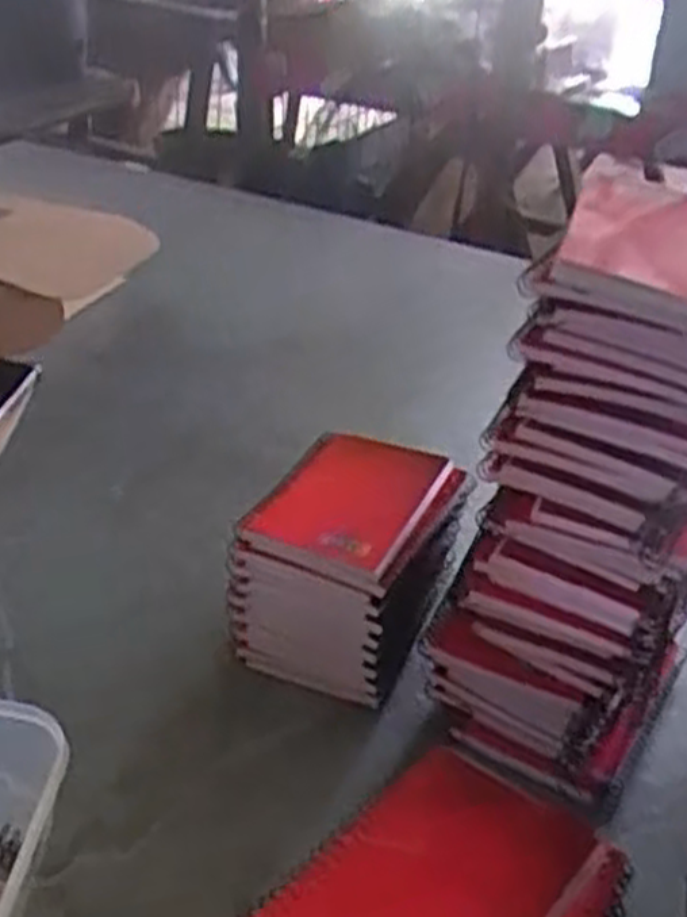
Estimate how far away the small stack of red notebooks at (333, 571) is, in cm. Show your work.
Edges: (374, 438), (296, 684)
True size ≈ 15.7 cm
Apparent size = √((374 − 296)² + (684 − 438)²) = 258 px
Focal length ≈ 1080 px
Depth = focal length × true size ÷ apparent size = 1080 × 15.7 ÷ 258 = 65.7 cm
